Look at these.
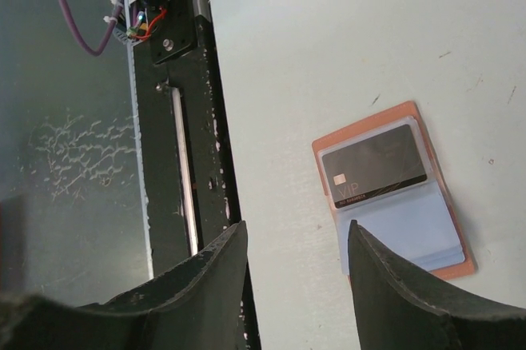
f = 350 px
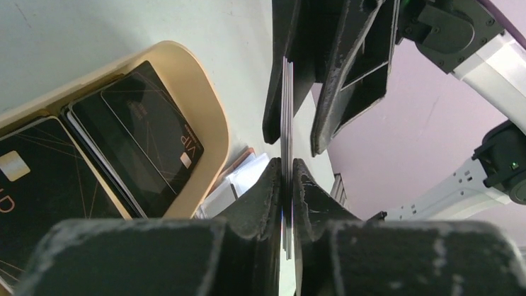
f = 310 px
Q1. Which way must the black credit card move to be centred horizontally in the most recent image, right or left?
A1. right

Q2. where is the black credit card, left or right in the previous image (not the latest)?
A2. right

